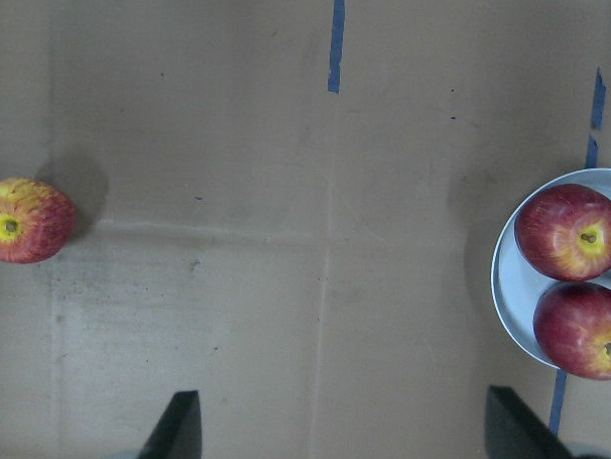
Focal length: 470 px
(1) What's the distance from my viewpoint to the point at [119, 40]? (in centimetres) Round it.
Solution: 41 centimetres from the camera.
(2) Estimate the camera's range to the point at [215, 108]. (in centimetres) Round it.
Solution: It's 42 centimetres away.
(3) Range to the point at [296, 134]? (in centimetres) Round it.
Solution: 42 centimetres from the camera.
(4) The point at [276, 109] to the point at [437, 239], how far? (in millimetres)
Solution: Around 186 millimetres.
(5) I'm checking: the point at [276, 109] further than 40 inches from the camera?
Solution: no
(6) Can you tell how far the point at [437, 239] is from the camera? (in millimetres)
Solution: Roughly 427 millimetres.
